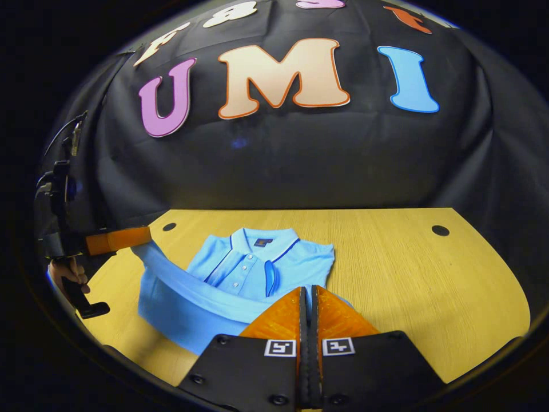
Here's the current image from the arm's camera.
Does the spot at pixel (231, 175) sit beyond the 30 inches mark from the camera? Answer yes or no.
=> No
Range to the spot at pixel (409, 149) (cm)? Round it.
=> Roughly 39 centimetres.
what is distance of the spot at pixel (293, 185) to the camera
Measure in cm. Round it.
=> The depth is 52 centimetres.
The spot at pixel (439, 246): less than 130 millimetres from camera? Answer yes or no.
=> No
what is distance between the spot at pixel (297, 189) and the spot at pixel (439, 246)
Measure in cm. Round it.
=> Roughly 42 centimetres in a straight line.
